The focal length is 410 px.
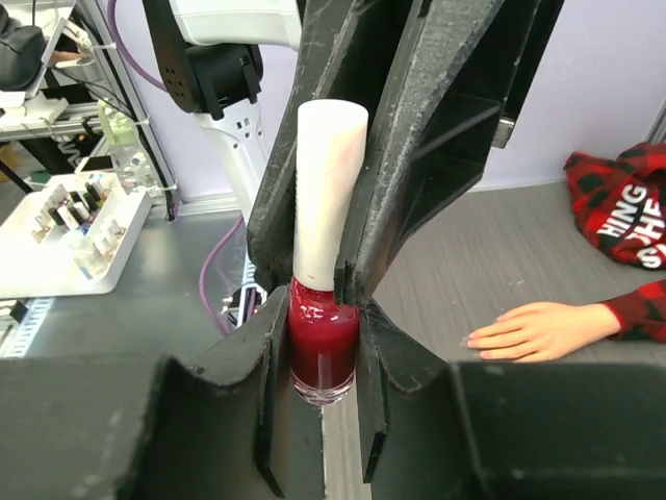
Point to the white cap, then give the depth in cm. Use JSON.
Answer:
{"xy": [330, 186], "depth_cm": 8.8}

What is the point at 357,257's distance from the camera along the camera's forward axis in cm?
8.6

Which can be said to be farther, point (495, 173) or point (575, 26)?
point (495, 173)

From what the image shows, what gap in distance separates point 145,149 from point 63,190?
20.8 cm

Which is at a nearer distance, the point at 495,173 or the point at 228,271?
the point at 228,271

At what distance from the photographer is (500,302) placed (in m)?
0.632

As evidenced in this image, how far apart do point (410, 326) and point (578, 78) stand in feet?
1.840

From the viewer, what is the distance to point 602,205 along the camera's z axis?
27.69 inches

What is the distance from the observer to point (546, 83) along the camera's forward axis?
2.458 ft

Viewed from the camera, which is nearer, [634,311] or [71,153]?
[634,311]

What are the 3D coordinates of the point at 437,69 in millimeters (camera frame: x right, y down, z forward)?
(22, -39, 88)

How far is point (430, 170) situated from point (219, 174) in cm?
76.9

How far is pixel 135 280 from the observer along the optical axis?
0.727 metres

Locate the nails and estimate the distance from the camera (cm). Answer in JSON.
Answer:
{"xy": [471, 339], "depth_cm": 58.3}

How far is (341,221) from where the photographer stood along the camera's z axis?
94 mm

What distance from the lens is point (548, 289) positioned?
0.644 m

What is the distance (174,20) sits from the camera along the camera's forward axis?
0.364m

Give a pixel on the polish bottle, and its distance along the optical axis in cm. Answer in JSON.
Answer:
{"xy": [321, 360], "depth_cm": 11.2}

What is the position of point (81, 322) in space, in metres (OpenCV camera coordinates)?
(-0.419, 0.121, 0.669)

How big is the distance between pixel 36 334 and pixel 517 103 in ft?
2.547
